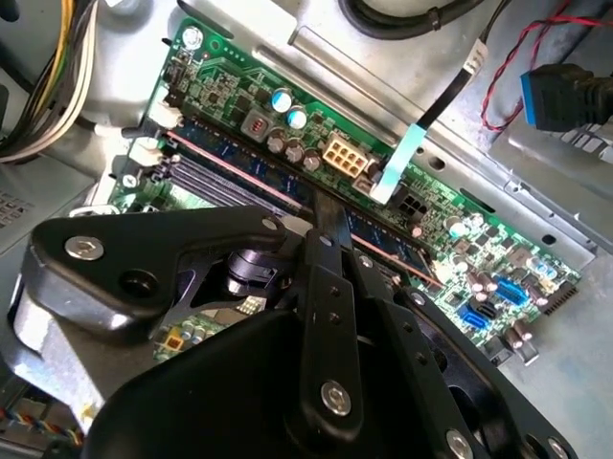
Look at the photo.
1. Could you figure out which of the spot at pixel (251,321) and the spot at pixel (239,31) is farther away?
The spot at pixel (239,31)
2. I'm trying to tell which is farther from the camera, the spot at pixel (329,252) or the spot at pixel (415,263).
The spot at pixel (415,263)
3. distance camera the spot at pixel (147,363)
0.066 m
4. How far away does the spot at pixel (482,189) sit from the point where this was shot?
0.199 m
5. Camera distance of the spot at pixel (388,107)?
0.180 m
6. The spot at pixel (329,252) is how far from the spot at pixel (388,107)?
0.096 m
